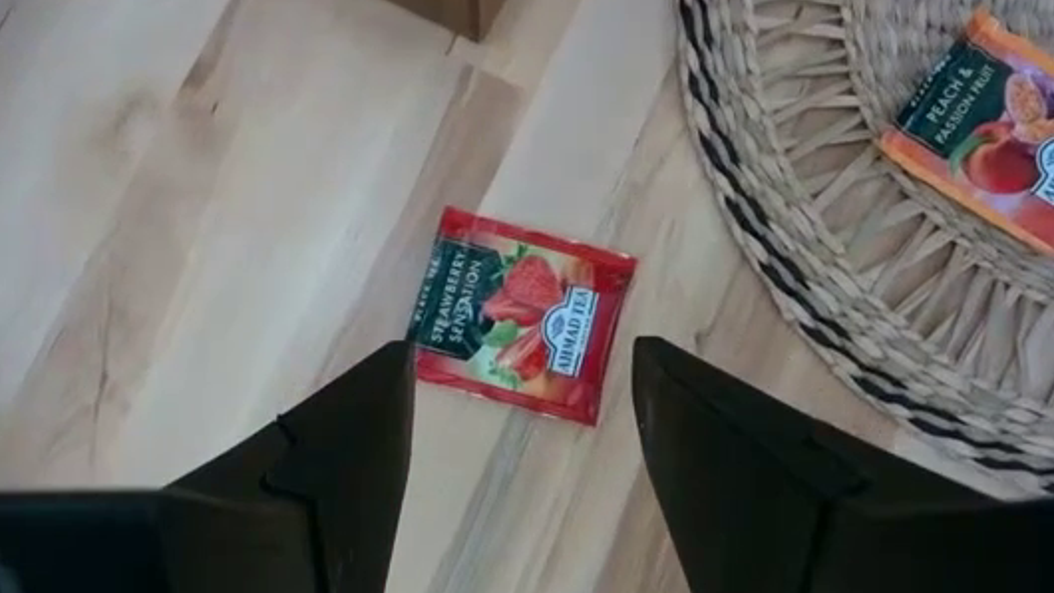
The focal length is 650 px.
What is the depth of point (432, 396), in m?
0.241
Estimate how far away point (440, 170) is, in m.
0.252
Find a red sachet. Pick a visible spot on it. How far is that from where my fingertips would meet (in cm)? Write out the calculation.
Where the fingertips would meet: at (528, 371), depth ~ 11.0 cm
Red sachet: at (518, 311), depth ~ 24.2 cm
Ahead = object depth - fingertip depth = 24.2 - 11.0 = 13.2 cm
Right of the fingertips ~ 0.8 cm
Down from the fingertips ~ 0.1 cm
Distance = sqrt(ahead**2 + right**2 + down**2) = sqrt(13.2**2 + 0.8**2 + 0.1**2) = 13.2 cm
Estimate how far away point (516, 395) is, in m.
0.239
